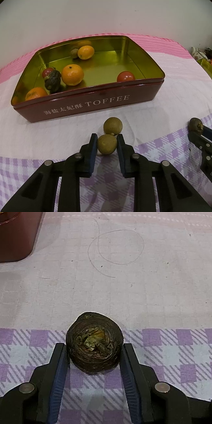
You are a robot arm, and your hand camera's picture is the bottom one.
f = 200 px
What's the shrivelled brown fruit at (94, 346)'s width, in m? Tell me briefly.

Side to side, the width of the shrivelled brown fruit at (94, 346) is about 0.034 metres.

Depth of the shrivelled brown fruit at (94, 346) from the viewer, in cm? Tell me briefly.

From the lens, the shrivelled brown fruit at (94, 346) is about 11.0 centimetres away.

